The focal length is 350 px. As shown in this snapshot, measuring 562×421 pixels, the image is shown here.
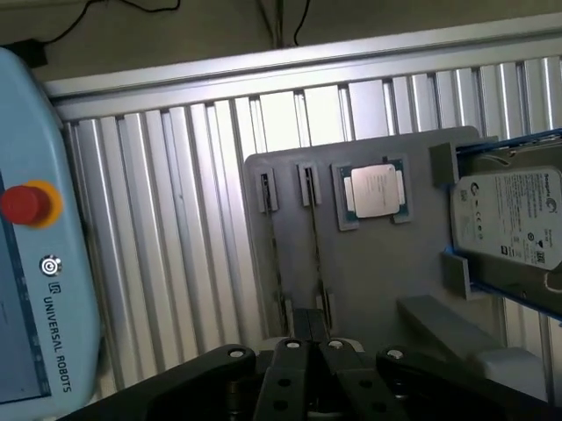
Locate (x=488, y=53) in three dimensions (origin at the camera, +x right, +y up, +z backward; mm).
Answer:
(186, 144, -305)

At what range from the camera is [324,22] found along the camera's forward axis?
1.092 metres

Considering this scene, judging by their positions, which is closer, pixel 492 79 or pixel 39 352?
pixel 39 352

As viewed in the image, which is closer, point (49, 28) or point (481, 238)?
point (481, 238)

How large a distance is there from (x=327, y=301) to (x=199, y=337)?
0.403ft

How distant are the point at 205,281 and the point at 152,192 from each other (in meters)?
0.094

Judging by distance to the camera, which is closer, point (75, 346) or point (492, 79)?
point (75, 346)

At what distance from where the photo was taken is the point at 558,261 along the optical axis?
190mm

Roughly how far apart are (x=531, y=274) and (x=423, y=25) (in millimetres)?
1137

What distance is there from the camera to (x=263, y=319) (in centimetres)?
31.6

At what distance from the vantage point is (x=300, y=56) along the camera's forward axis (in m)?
0.301

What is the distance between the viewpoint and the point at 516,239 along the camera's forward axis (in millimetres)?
220

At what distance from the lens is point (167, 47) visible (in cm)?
110.5

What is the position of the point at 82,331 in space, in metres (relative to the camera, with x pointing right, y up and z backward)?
(-0.158, -0.093, -0.273)

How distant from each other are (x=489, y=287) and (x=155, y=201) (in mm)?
282

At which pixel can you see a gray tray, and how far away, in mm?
(369, 289), 307 mm

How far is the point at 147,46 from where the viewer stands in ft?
3.626

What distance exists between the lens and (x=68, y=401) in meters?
0.277

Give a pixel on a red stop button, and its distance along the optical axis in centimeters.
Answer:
(24, 204), 24.7 centimeters
